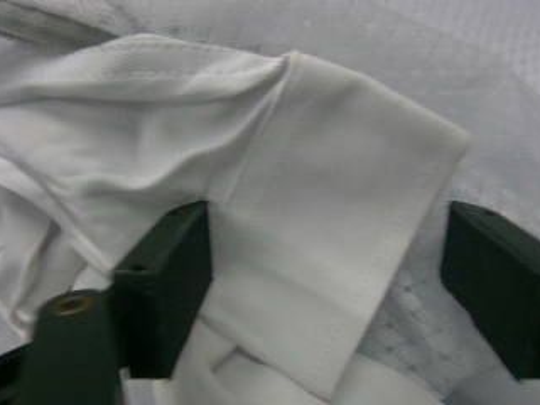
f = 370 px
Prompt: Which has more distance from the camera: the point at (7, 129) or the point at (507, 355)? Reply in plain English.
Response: The point at (7, 129) sits farther back.

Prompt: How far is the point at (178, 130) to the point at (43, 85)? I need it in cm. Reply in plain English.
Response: It's about 3.8 cm.

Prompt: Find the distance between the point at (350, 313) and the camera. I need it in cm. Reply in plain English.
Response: Its depth is about 8.8 cm.

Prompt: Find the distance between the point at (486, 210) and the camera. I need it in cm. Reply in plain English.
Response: Approximately 8.9 cm.

